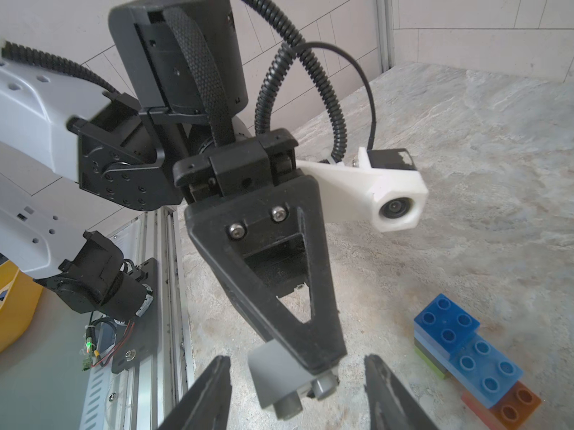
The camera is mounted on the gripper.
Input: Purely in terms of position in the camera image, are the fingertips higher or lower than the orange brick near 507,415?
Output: higher
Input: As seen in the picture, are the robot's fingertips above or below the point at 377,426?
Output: above
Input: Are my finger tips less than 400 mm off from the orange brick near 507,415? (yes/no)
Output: yes
